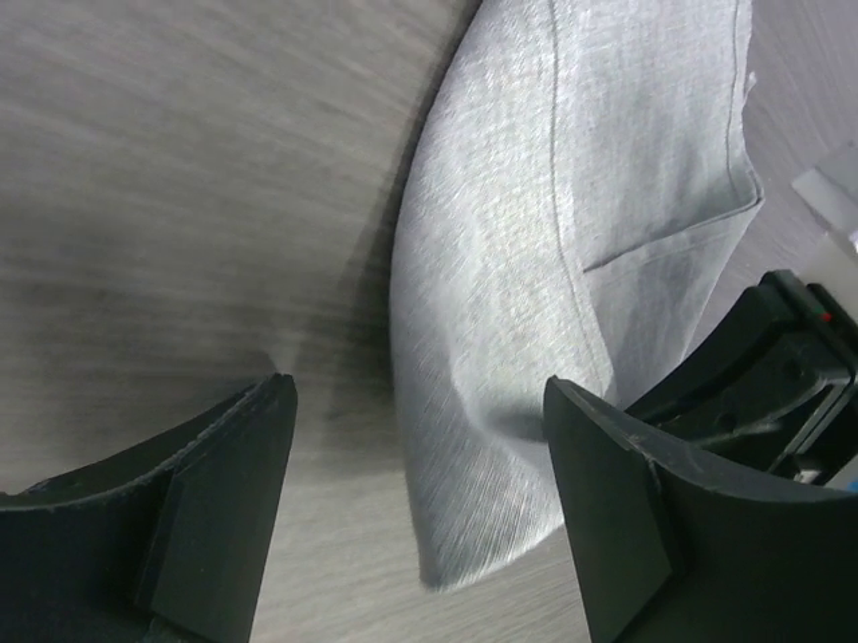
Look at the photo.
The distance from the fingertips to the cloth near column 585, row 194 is 13.1 cm.
